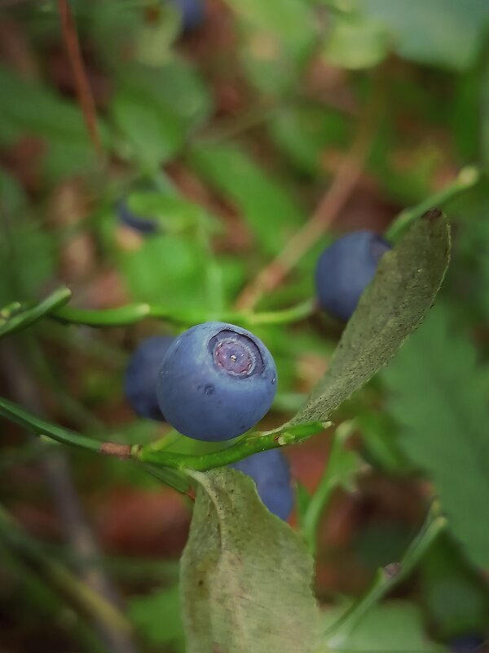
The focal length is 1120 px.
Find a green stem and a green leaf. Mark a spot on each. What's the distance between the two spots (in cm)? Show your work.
Green stem: pixel (180, 317), depth ≈ 9.0 cm
Green leaf: pixel (385, 313), depth ≈ 7.2 cm
Difference across the image ≈ 1.4 cm
Depth difference = 9.0 - 7.2 = 1.8 cm
Distance = √(difference across the image² + depth difference²) = √(1.4² + 1.8²) = 2.3 cm
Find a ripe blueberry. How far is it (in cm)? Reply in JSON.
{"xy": [216, 382], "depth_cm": 7.0}
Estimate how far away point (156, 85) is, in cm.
13.1
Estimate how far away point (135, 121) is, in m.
0.123
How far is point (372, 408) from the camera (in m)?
0.119
